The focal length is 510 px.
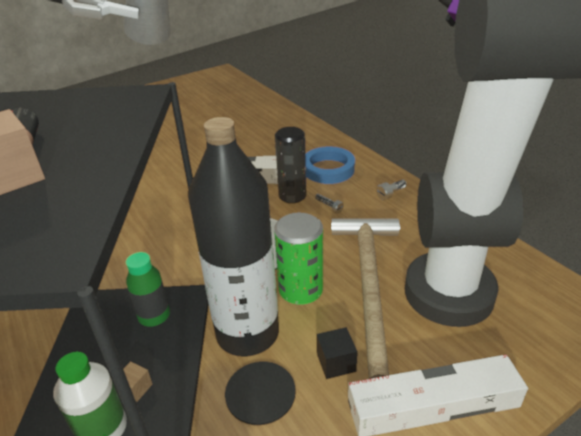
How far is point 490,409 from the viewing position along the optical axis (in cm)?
57.6

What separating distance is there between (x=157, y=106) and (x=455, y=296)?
45.1 centimetres

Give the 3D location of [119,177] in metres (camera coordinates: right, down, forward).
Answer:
(-0.138, -0.032, 0.408)

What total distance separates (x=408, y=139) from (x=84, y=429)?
2371 mm

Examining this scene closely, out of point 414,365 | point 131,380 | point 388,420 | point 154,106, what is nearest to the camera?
point 154,106

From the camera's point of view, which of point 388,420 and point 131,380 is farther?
point 131,380

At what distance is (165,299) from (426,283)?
0.360 metres

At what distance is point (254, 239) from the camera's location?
0.553 m

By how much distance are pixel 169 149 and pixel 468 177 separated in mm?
735

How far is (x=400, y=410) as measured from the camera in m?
0.546

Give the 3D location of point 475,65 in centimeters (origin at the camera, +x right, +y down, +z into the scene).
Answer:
(15.9, -13.2, 43.6)

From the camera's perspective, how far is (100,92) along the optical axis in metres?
0.553

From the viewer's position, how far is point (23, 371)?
2.145 ft

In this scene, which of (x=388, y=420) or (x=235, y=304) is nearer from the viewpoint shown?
(x=388, y=420)

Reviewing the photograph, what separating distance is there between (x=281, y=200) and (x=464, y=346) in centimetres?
42.2

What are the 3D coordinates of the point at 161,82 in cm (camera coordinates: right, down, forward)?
(-36.7, -38.5, 143.5)

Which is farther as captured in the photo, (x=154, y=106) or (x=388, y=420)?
(x=388, y=420)

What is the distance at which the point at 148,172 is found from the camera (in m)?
1.041

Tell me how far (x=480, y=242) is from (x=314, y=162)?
484mm

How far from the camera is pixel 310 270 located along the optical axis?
687 millimetres

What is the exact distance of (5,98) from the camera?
54.9 cm

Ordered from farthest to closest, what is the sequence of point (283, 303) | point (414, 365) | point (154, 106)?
point (283, 303)
point (414, 365)
point (154, 106)

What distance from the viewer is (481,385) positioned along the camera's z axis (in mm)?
567
